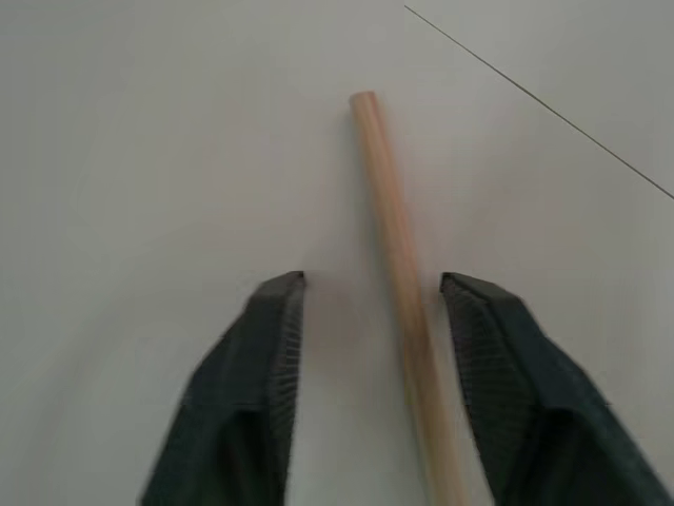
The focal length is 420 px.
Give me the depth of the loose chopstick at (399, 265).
102 mm
